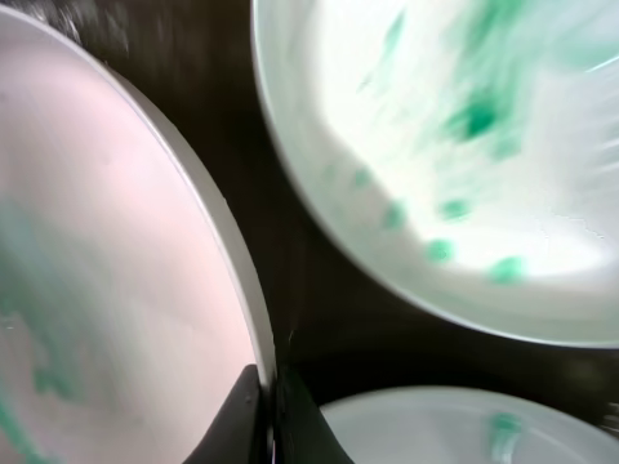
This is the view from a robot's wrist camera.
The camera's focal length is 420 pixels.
Camera-to-point at x=406, y=142 range?
(A) 9.2 cm
(B) 13.5 cm
Answer: (B)
Distance of the point at x=413, y=152 from the lens?
(A) 7.6 cm
(B) 43.2 cm
(C) 24.3 cm
(D) 13.6 cm
Answer: (D)
the depth at the point at x=444, y=124?
(A) 13.3 cm
(B) 8.4 cm
Answer: (A)
Tell me the distance between the point at x=284, y=210 and the point at x=413, y=152.
(A) 36.7 cm
(B) 9.4 cm
(C) 4.8 cm
(D) 18.6 cm
Answer: (C)
